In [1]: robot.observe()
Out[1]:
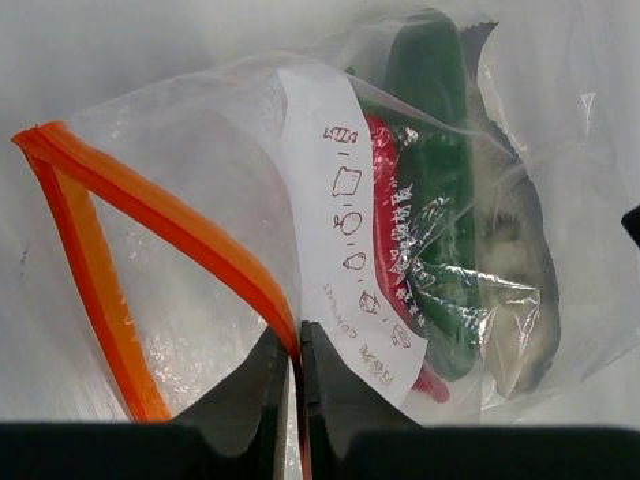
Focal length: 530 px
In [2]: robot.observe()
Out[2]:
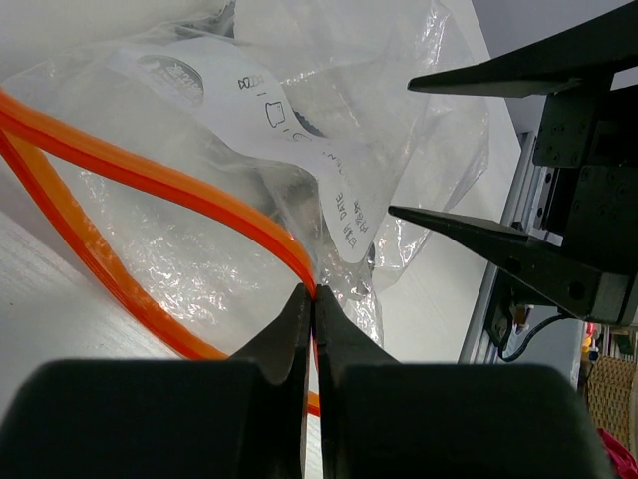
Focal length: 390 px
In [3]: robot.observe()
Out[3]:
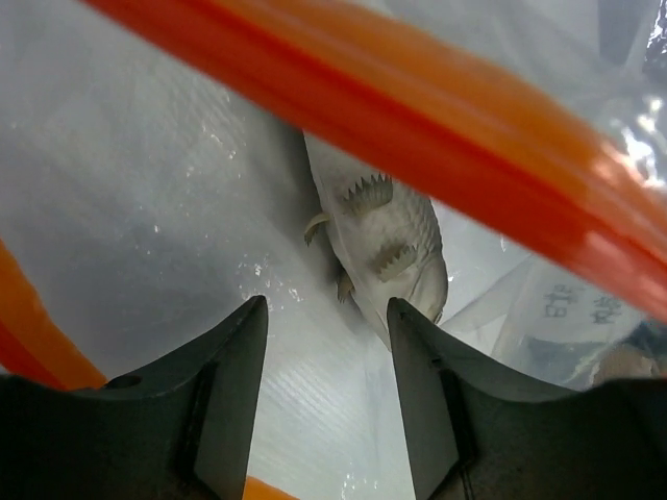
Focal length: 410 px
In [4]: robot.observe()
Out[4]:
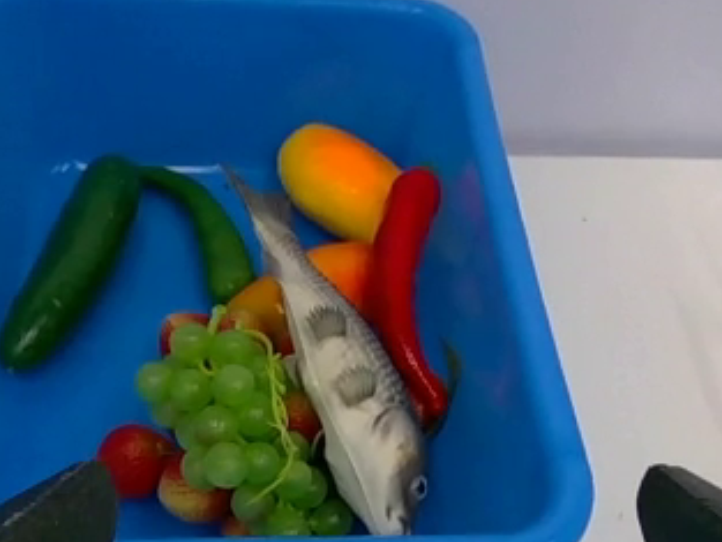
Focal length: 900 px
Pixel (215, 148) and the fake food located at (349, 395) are 29.1 cm apart.
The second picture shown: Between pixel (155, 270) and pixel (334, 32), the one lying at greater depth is pixel (334, 32).
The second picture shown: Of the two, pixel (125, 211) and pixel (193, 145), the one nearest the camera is pixel (125, 211).
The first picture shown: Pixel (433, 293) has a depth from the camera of 26.5 cm.
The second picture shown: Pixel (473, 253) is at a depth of 50.3 cm.
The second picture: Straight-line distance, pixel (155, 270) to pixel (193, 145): 7.6 cm.
